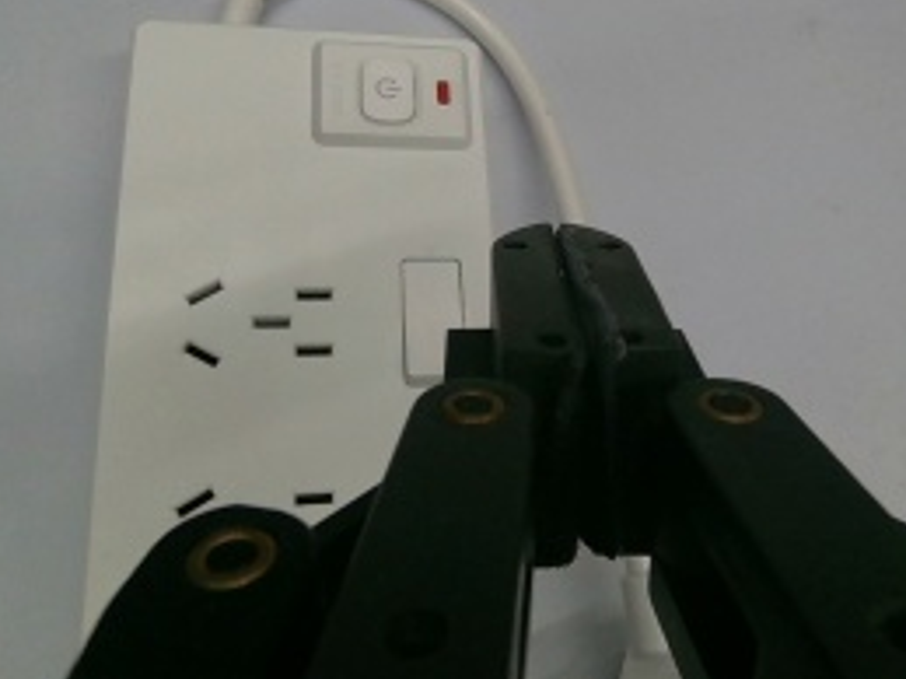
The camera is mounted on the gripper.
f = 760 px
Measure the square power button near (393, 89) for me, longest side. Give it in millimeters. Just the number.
38
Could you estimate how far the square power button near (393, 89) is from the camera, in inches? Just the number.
7.4
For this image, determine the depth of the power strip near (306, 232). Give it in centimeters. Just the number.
17.4
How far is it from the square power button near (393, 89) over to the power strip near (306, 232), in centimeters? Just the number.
4.3
